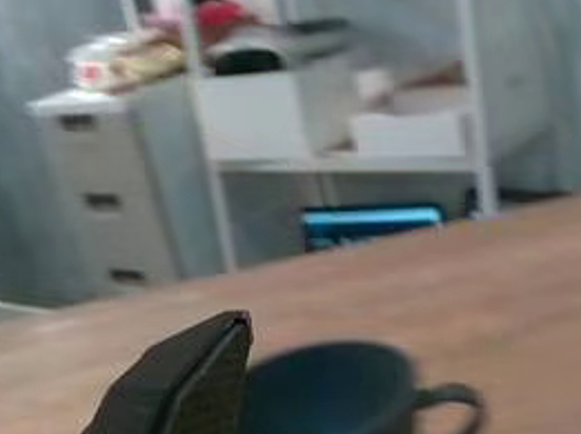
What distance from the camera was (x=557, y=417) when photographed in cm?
41.8

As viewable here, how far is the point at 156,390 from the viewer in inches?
3.37

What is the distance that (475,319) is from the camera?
0.54m

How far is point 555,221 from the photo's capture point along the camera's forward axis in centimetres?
67.8

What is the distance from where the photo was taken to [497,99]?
1.19m

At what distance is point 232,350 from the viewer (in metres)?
0.10

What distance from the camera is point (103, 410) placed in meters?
0.08

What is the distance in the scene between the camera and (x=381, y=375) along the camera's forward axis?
1.312ft
